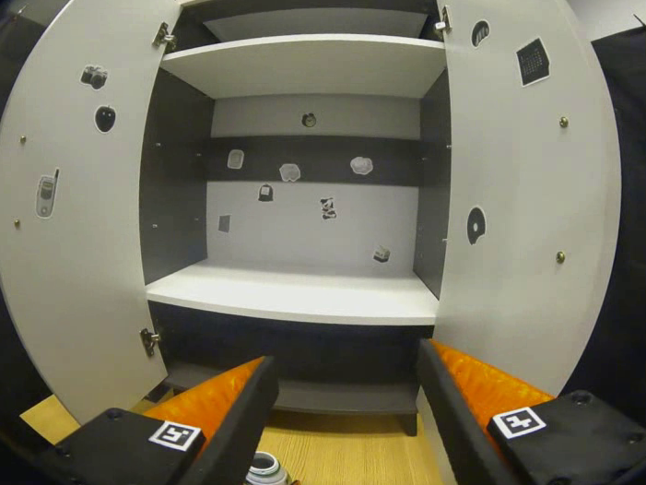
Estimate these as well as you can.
Judging by eye, pixel [276, 49] is 36 cm from the camera.
Between pixel [226, 188] and pixel [92, 284], the object deeper in the scene is pixel [226, 188].
The estimated depth of pixel [480, 113] from the camera is 25 cm.
The picture puts pixel [509, 65] at a depth of 17 cm.
The estimated depth of pixel [91, 215] from the camera is 30 cm.
Taking depth into account, pixel [276, 49] and pixel [92, 284] are 47 cm apart.
